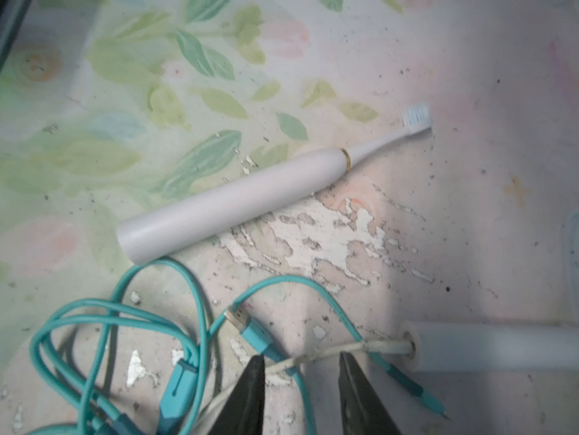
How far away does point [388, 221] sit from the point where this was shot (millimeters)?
around 172 millimeters
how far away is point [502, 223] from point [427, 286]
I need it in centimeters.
around 8.2 centimeters
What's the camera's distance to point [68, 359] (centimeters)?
around 13.1 centimeters
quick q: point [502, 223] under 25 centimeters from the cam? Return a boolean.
true
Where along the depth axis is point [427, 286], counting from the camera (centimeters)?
around 16.2 centimeters
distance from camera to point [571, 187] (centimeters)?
around 19.9 centimeters
